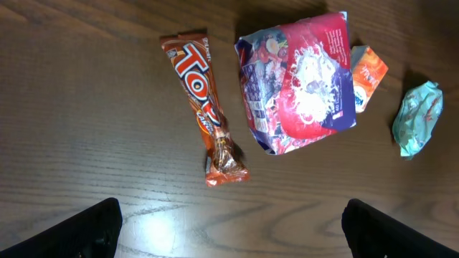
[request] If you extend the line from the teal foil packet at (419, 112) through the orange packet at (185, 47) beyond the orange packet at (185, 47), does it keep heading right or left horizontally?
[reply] left
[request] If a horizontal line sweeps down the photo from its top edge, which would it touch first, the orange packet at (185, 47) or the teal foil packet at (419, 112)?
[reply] the orange packet
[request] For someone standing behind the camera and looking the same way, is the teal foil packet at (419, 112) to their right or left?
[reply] right
